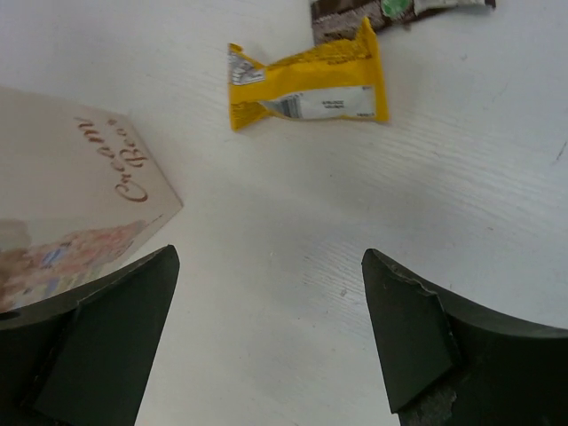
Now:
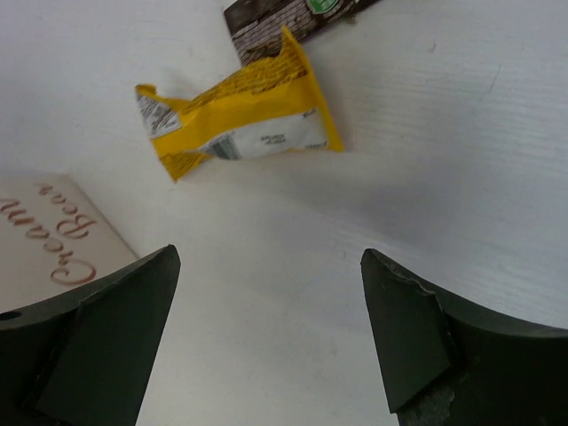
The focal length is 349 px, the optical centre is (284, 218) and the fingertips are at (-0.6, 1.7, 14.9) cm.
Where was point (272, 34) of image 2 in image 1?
[348, 24]
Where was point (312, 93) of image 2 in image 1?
[373, 73]
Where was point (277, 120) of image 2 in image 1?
[341, 89]
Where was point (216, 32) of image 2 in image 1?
[296, 17]
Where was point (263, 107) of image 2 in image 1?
[332, 76]
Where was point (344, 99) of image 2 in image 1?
[391, 85]
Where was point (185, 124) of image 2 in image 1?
[268, 78]
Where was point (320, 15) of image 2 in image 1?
[388, 17]
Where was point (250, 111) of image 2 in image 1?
[322, 77]
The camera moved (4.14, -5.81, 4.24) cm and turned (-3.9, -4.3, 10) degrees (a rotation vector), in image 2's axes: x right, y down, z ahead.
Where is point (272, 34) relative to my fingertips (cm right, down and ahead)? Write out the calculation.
Match in image 1: (348, 24)
Lens distortion: small
With the camera's turn undone = (348, 24) rotated by (3.9, 4.3, -10) degrees = (340, -22)
Parallax in x = 340 - 272 = 68 px
Pixels from centre = 340 - 284 = 56 px
Depth = (focal length * move right - pixels from centre * move ahead) / parallax = (349 * 4.14 - 56 * 4.24) / 68 = (1444.86 - 237.44) / 68 = 1207.42 / 68 = 17.8 cm
Right of the camera = (x - centre x) * depth / focal length = (272 - 284) * 17.8 / 349 = -0.6 cm
Down from the camera = (y - centre y) * depth / focal length = (34 - 218) * 17.8 / 349 = -9.4 cm
Offset = (right, down, depth) - fingertips = (-0.6, -9.4, 17.8) - (-0.6, 1.7, 14.9) = (0.0, -11.1, 2.9) cm
If I closed now, would that point be between the fingertips? no
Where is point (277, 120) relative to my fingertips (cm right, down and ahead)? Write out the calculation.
Match in image 1: (341, 89)
Lens distortion: small
With the camera's turn undone = (341, 89) rotated by (3.9, 4.3, -10) degrees = (344, 49)
Parallax in y = 49 - 120 = -71 px
Pixels from centre = 49 - 218 = -169 px
Depth = (focal length * move down - pixels from centre * move ahead) / parallax = (349 * (-5.81) - (-169) * 4.24) / (-71) = (-2027.69 - (-716.56)) / (-71) = -1311.13 / (-71) = 18.5 cm
Right of the camera = (x - centre x) * depth / focal length = (277 - 284) * 18.5 / 349 = -0.4 cm
Down from the camera = (y - centre y) * depth / focal length = (120 - 218) * 18.5 / 349 = -5.2 cm
Offset = (right, down, depth) - fingertips = (-0.4, -5.2, 18.5) - (-0.6, 1.7, 14.9) = (0.2, -6.9, 3.6) cm
If I closed now, would that point be between the fingertips? no
